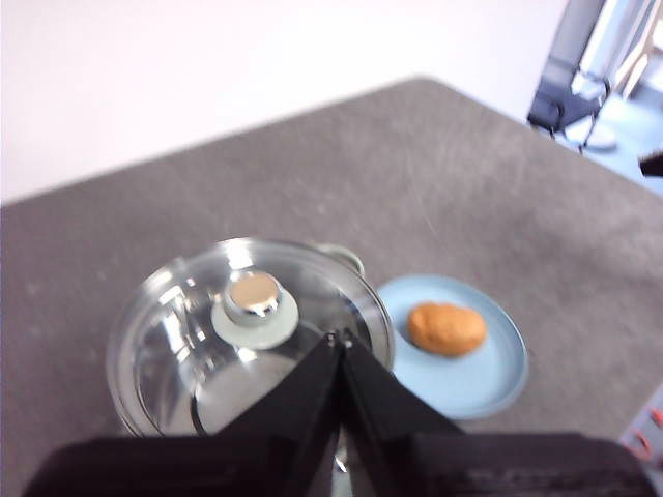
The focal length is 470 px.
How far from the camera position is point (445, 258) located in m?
0.700

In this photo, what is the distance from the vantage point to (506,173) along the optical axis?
885 millimetres

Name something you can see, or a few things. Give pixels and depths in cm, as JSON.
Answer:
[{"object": "lid", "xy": [249, 311], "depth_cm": 36.8}, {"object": "plate", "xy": [486, 382], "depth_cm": 54.8}]

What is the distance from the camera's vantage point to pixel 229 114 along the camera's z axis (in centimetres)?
90.0

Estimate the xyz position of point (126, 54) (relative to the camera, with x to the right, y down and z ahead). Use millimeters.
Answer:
(-320, -295, 714)

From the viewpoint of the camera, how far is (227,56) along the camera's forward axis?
824 mm

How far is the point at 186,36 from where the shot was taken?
757mm

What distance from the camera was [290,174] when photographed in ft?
2.699

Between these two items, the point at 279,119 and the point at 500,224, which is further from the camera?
the point at 279,119

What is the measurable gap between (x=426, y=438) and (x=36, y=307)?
0.664 m

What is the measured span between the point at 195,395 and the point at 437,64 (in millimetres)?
1080

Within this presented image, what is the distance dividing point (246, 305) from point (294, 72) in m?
0.701

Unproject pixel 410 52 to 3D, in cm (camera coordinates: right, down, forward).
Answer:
(17.2, -47.4, 113.6)

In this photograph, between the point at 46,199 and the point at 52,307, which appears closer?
the point at 52,307

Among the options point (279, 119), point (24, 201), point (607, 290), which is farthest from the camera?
point (279, 119)

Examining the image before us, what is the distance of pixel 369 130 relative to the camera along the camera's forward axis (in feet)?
3.169

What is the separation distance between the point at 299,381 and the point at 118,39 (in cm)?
75.4

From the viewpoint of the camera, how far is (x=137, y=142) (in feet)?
2.655
